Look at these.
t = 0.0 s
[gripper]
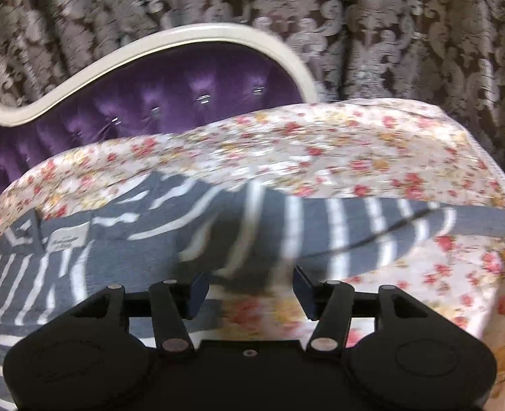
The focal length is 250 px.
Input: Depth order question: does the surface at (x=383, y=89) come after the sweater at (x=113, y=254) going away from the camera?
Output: Yes.
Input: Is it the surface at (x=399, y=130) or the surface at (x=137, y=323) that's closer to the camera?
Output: surface at (x=137, y=323)
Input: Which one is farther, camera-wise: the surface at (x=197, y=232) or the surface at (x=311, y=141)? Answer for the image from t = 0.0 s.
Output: surface at (x=311, y=141)
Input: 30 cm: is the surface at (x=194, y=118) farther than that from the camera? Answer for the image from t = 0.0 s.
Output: Yes.
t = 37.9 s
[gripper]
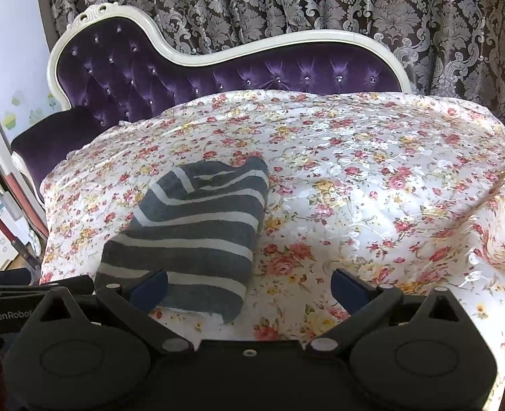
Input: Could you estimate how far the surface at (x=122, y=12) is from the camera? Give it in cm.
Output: 65.9
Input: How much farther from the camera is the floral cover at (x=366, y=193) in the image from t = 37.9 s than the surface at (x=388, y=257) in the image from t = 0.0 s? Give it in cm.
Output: 13.1
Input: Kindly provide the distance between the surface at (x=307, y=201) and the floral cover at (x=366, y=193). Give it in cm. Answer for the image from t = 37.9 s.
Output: 8.5
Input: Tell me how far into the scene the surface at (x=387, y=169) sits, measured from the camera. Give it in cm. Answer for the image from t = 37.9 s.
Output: 34.0
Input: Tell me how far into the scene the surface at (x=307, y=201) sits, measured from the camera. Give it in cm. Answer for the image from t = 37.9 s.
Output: 32.4
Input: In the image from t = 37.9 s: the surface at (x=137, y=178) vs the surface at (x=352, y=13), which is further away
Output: surface at (x=352, y=13)
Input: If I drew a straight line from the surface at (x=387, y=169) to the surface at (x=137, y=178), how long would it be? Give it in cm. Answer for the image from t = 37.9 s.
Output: 43.5
